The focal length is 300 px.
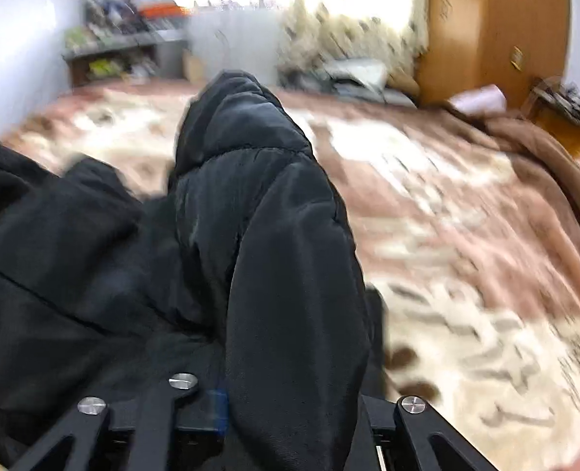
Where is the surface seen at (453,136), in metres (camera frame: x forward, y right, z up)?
(0.919, 0.596, 0.355)

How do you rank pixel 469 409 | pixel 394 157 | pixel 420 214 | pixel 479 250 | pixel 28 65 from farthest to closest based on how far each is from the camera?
pixel 28 65 > pixel 394 157 > pixel 420 214 > pixel 479 250 > pixel 469 409

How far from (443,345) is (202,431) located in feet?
1.070

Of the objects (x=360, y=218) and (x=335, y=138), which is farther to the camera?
(x=335, y=138)

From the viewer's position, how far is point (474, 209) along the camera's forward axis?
54.9 cm

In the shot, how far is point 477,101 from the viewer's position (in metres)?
0.948

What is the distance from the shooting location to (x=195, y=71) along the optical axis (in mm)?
1645

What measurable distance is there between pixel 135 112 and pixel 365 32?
151.2 centimetres

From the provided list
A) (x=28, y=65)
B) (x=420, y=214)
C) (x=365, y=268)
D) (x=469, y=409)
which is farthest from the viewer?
(x=28, y=65)

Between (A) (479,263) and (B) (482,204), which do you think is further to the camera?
(B) (482,204)

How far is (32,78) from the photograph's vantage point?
103.3 centimetres

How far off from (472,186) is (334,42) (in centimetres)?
141.5

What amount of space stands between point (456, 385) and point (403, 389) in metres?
0.068

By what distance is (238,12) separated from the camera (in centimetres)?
150.6

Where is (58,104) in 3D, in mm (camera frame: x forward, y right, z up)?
(718, -765, 464)

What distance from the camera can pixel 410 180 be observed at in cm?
60.5

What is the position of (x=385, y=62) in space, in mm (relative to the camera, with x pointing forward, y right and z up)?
(1610, 638, 1096)

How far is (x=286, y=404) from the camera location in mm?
63

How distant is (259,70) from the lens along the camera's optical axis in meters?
1.738

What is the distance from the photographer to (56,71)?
3.943 feet

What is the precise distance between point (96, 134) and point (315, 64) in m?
1.439

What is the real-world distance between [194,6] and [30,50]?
1073 millimetres

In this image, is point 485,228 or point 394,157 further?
point 394,157
